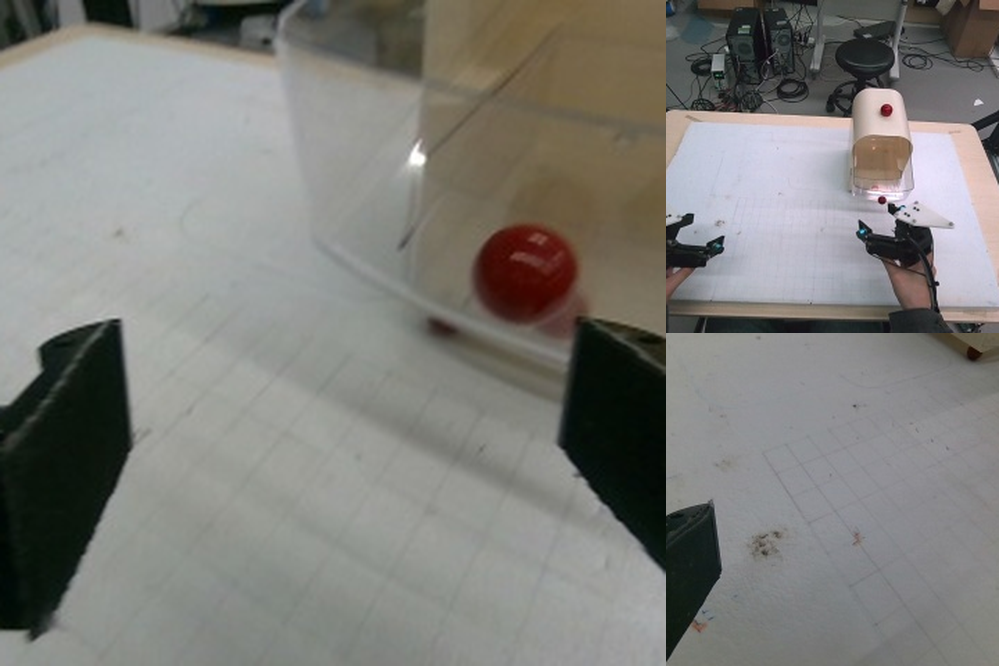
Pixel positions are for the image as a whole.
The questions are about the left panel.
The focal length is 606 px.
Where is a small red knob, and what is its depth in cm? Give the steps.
Position in the image: (526, 273)
Edges: (472, 274), (575, 274)
Apparent span = 575 - 472 = 103 px
True span ≈ 3.1 cm
Distance from the camera = focal length × true span / apparent span = 606 × 3.1 / 103 = 18.2 cm
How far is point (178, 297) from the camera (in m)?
0.290
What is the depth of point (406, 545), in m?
0.191
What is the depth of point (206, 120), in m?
0.440
